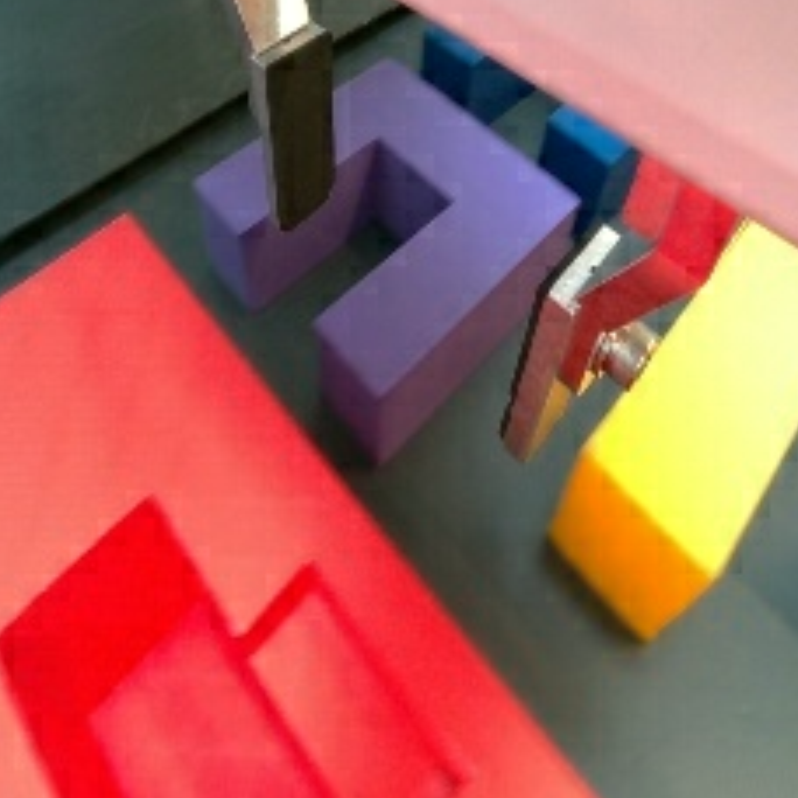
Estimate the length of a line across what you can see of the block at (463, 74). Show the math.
True size ≈ 5.1 cm
Edges: (426, 49), (513, 107)
Size in the image = √((513 - 426)² + (107 - 49)²) = 105 px
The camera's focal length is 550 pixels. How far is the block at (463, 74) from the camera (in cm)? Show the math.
Distance = focal length · true size / size in the image = 550 · 5.1 / 105 = 26.7 cm
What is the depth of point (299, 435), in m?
0.120
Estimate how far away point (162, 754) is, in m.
0.134
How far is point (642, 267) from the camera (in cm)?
9.8
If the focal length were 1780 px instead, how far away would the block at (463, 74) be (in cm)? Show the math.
Distance = focal length · true size / size in the image = 1780 · 5.1 / 105 = 86.5 cm
